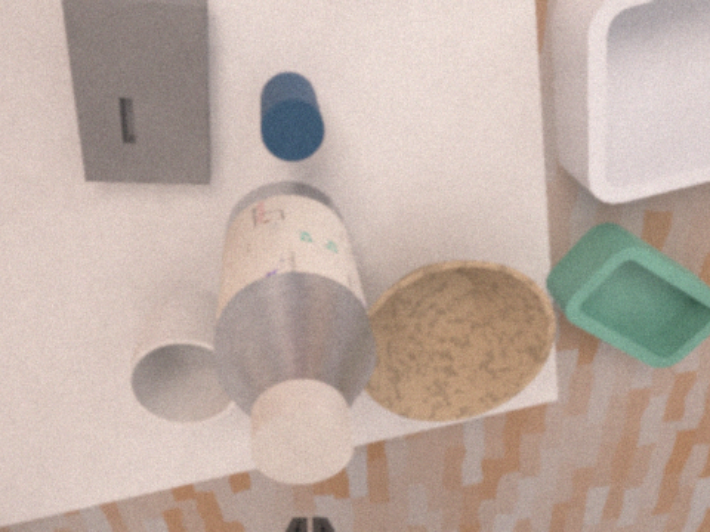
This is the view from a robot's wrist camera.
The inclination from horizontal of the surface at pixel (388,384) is 59 degrees.
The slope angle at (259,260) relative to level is 90 degrees.
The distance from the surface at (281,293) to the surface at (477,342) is 0.15 metres.
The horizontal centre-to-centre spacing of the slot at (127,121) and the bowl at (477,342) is 0.17 metres.
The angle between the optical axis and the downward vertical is 32 degrees.
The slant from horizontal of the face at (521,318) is 58 degrees.
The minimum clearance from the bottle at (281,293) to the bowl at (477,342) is 0.01 metres.
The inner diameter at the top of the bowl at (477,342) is 0.09 metres.
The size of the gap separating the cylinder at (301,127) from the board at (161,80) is 0.02 metres.
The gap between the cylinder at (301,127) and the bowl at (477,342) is 0.07 metres.
